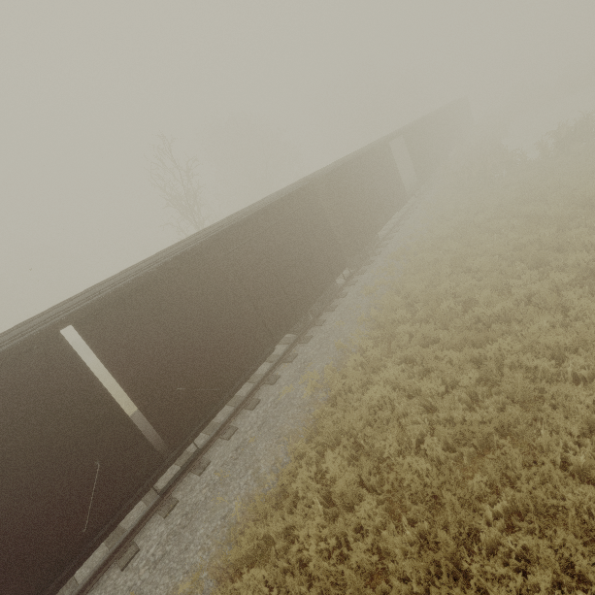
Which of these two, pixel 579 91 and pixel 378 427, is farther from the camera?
pixel 579 91

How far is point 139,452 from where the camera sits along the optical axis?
20.4 ft

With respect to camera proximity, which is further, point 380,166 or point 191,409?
point 380,166

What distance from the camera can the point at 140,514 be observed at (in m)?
7.34

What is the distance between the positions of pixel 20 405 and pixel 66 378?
69cm

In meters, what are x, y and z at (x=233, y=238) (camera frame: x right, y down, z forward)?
(-1.81, -1.67, 8.66)

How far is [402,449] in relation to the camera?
21.0 ft

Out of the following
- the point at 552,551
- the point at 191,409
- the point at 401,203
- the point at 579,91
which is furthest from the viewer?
the point at 579,91

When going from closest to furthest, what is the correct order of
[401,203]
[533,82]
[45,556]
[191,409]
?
[45,556] → [191,409] → [401,203] → [533,82]

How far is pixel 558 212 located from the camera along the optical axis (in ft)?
38.3

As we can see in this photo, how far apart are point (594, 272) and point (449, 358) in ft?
16.3

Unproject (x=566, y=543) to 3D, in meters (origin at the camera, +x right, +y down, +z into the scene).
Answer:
(3.33, 3.04, 3.96)

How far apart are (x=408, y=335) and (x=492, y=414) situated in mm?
3612

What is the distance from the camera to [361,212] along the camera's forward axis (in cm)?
1434

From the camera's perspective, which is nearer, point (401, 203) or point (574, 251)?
point (574, 251)

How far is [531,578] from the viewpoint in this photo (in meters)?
3.82

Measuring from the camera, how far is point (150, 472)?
6322mm

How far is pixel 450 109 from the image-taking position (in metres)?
30.5

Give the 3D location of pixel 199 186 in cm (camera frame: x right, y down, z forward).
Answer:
(-673, -760, 2105)

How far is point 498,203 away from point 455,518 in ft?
51.3

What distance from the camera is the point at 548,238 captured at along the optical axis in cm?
1069
